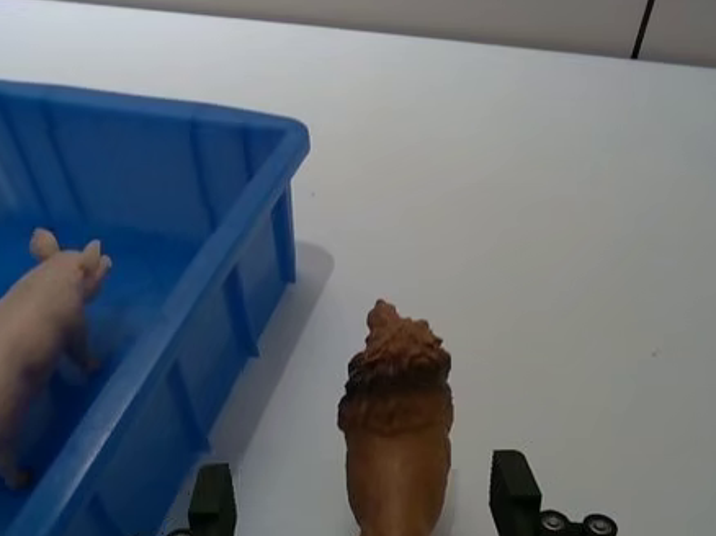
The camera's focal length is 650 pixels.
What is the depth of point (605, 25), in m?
0.456
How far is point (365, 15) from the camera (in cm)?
49.9
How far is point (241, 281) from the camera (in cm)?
23.2
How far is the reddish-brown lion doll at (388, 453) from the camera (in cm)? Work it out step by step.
True size ~ 3.0 cm
Opposite edges: (345, 453), (450, 453)
Size in pixels = 450 - 345 = 105 px
Distance = focal length * true size / size in pixels = 650 * 3.0 / 105 = 18.6 cm
